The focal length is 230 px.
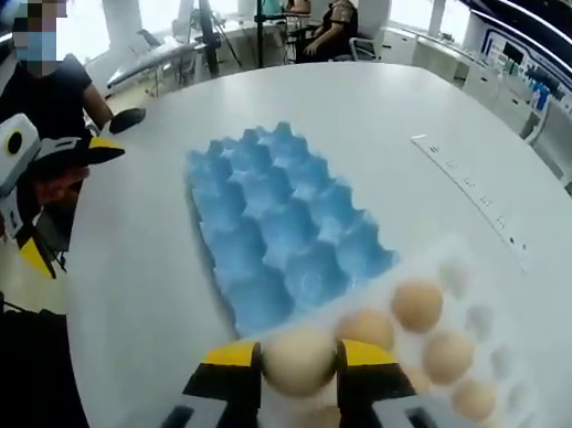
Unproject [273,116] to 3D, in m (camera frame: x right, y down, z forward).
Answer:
(-0.024, -0.172, 0.383)

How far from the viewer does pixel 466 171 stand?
306mm

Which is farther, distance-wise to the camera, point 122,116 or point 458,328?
point 122,116

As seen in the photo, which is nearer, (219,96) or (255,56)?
(219,96)

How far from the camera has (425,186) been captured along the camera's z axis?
0.911 ft

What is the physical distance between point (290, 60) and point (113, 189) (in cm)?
236.2

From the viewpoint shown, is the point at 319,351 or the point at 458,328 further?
the point at 458,328

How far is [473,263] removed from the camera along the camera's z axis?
17.3 cm

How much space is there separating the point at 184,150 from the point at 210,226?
0.197 meters

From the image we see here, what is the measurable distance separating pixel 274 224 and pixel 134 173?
263 millimetres

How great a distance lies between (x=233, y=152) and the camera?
0.258 meters

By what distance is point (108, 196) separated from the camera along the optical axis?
0.925 ft

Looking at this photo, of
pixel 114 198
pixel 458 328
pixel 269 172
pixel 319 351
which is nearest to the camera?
pixel 319 351

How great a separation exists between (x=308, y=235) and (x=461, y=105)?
2.320 feet

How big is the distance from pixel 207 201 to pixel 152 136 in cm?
27.2

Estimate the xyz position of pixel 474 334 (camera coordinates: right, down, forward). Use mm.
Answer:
(163, 102, 131)

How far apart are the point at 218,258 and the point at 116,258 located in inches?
5.83

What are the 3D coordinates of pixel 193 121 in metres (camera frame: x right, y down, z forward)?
(-0.174, -0.175, 0.389)

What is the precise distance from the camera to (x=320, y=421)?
99 mm

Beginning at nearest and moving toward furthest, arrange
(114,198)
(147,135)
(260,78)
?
(114,198)
(147,135)
(260,78)

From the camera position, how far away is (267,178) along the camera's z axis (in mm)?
239

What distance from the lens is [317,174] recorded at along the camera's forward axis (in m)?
0.249

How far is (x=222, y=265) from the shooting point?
182 mm
